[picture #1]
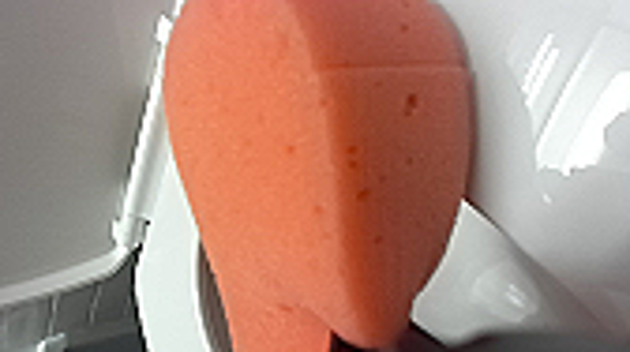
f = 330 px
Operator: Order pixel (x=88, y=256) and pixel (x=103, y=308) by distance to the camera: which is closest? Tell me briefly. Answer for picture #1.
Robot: The nearer one is pixel (x=88, y=256).
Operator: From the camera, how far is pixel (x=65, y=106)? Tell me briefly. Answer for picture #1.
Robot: It's about 258 mm away.
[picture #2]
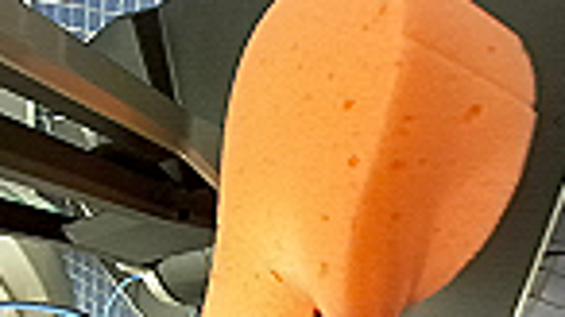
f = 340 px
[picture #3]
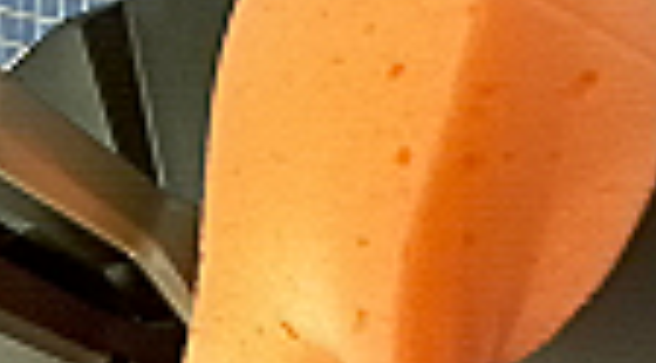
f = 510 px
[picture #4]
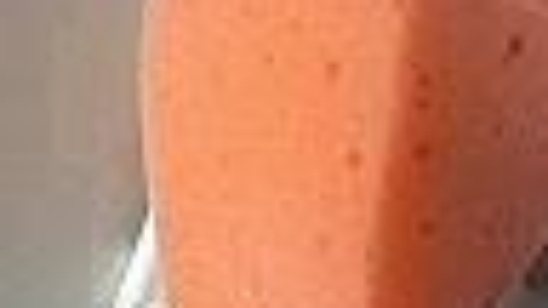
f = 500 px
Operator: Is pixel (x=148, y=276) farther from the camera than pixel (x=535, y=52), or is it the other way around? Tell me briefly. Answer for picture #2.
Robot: Pixel (x=148, y=276).
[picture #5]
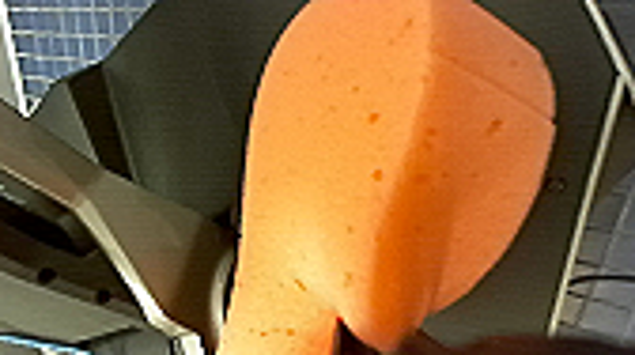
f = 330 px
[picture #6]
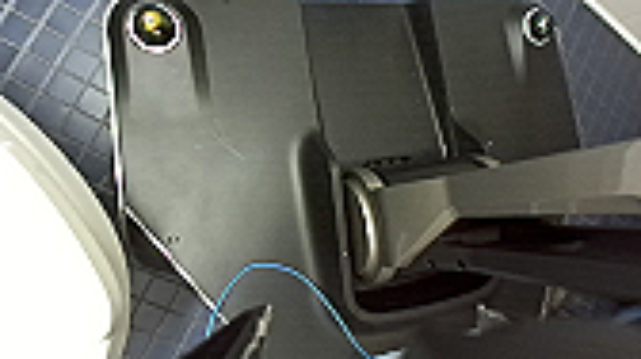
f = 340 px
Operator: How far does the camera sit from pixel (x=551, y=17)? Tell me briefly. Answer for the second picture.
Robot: Its depth is about 251 mm.
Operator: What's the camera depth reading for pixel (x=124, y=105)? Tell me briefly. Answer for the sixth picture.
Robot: Somewhere near 361 mm.
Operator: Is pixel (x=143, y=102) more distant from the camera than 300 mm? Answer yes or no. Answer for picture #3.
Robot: yes
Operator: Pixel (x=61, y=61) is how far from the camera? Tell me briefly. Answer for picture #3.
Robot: 412 mm from the camera.
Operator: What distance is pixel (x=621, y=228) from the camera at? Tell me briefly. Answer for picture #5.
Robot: Roughly 449 mm from the viewpoint.
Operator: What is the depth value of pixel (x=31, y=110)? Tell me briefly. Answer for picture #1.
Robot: About 248 mm from the camera.
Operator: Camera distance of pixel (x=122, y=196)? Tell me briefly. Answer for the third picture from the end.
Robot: I'd estimate 263 mm.
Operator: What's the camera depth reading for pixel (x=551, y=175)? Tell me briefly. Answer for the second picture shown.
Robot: Depth: 257 mm.
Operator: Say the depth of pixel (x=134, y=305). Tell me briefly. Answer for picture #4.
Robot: It's roughly 268 mm from the lens.
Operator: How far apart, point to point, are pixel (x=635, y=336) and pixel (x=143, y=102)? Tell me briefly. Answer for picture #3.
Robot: About 369 mm, straight-line.
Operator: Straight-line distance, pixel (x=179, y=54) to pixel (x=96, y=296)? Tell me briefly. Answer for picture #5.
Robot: They're about 248 mm apart.
